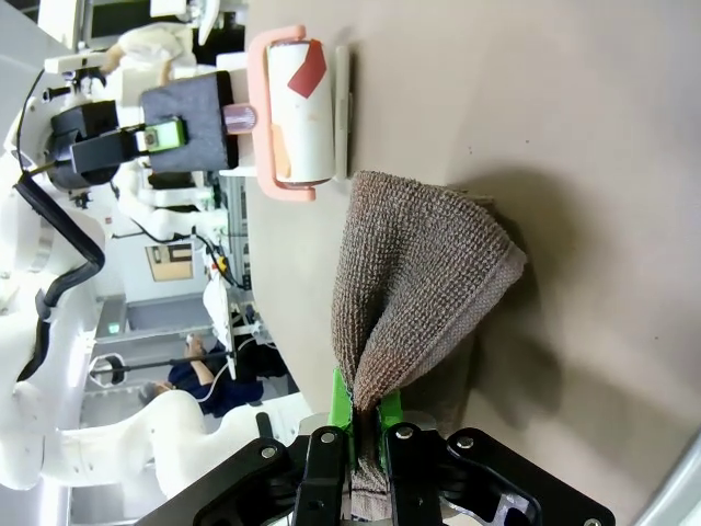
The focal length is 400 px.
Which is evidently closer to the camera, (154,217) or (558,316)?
(558,316)

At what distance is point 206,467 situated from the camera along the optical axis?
1.879 feet

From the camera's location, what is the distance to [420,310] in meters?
0.12

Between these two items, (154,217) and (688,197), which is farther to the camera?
(154,217)

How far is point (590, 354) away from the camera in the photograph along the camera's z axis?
134 mm

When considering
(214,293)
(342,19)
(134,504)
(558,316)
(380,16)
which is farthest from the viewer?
(134,504)

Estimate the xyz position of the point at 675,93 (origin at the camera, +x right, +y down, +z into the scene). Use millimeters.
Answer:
(102, -56, 86)

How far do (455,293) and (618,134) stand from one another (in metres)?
0.08

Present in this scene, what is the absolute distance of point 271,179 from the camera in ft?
0.99

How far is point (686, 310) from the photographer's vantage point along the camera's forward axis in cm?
9.5

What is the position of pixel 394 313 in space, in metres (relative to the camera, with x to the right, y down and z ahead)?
(0.013, 0.013, 0.121)

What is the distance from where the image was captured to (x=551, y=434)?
0.505 feet

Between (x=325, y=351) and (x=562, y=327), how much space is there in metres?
0.31

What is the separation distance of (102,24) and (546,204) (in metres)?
5.58

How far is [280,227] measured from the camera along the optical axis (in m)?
0.53

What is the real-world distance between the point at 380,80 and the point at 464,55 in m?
0.09

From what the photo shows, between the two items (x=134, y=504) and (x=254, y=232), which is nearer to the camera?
(x=254, y=232)

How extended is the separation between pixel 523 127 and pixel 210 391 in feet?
8.89

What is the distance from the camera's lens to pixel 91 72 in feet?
1.08

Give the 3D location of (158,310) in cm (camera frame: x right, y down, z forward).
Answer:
(-246.1, 50.4, 468.6)

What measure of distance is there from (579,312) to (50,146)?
47.4 centimetres

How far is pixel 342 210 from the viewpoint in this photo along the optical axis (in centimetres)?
33.7

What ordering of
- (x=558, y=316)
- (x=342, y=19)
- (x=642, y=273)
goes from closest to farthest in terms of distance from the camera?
1. (x=642, y=273)
2. (x=558, y=316)
3. (x=342, y=19)
